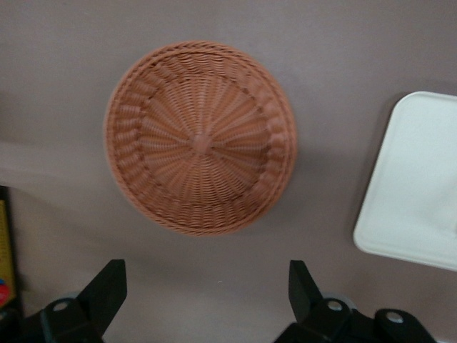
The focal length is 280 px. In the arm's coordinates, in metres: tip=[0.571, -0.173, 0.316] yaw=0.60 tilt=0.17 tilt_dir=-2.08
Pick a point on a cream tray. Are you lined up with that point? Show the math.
Cream tray: pixel (420, 179)
Spot straight below the gripper: (249, 163)
Offset right in the image ≈ 0.269 m
Offset up in the image ≈ -0.024 m
Image right, in the arm's axes = (cos(yaw), sin(yaw)) = (cos(0.60), sin(0.60)) = (0.825, 0.565)
Image up, in the arm's axes = (-sin(yaw), cos(yaw)) = (-0.565, 0.825)
Move = offset right × image right + offset up × image up = 0.269 × (0.825, 0.565) + (-0.024) × (-0.565, 0.825) = (0.235, 0.132) m
Target = tip + move = (0.571, -0.173) + (0.235, 0.132) = (0.806, -0.041) m
Distance to move = √(0.235² + 0.132²) = 0.270 m
Lined up (within 0.02 m)? 0.270 ≥ 0.02, so no
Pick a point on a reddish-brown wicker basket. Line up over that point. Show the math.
Reddish-brown wicker basket: pixel (201, 136)
Spot straight below the gripper: (249, 163)
Offset right in the image ≈ -0.079 m
Offset up in the image ≈ 0.043 m
Image right, in the arm's axes = (cos(yaw), sin(yaw)) = (cos(0.60), sin(0.60)) = (0.825, 0.565)
Image up, in the arm's axes = (-sin(yaw), cos(yaw)) = (-0.565, 0.825)
Move = offset right × image right + offset up × image up = -0.079 × (0.825, 0.565) + 0.043 × (-0.565, 0.825) = (-0.089, -0.009) m
Target = tip + move = (0.571, -0.173) + (-0.089, -0.009) = (0.482, -0.182) m
Distance to move = √((-0.089)² + (-0.009)²) = 0.089 m
Lined up before the move (within 0.02 m)? 0.089 ≥ 0.02, so no
